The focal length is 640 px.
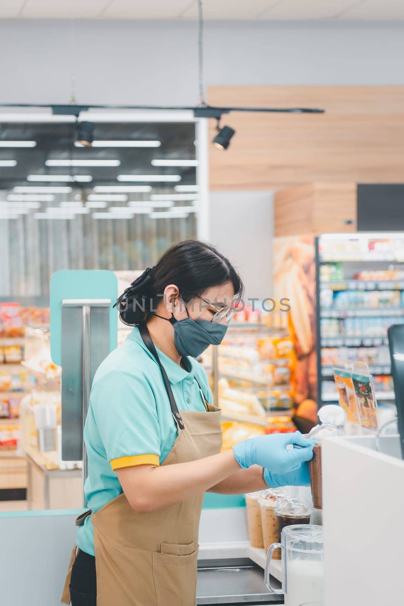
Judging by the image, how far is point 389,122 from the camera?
263 inches

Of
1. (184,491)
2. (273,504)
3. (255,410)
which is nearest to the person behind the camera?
(184,491)

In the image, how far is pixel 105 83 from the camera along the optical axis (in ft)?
20.7

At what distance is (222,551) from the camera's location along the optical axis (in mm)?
2383

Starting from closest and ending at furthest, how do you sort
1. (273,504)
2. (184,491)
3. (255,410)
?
(184,491)
(273,504)
(255,410)

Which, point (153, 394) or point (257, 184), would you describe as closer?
point (153, 394)

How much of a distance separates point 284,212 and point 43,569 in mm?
4802

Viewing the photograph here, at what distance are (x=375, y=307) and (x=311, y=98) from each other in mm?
2278

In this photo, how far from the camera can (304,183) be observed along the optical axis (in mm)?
6641

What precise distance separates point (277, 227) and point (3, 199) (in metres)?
2.72

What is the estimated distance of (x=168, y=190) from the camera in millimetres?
6270

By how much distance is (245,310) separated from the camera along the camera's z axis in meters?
6.09

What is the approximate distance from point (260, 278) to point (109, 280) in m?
4.45

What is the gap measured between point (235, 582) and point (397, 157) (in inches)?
217

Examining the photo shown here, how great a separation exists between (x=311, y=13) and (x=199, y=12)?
3.91 ft

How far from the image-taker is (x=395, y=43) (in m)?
6.68

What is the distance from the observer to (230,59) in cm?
649

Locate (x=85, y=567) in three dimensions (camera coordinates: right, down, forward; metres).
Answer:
(-0.31, 0.70, 1.70)

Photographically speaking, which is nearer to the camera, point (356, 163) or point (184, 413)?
point (184, 413)

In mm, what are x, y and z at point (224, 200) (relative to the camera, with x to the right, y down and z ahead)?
(228, -1054, 6586)

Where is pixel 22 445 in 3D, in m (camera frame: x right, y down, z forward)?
(-1.12, 0.89, 3.98)

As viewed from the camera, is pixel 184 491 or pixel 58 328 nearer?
pixel 184 491

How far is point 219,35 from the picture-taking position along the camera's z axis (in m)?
6.47
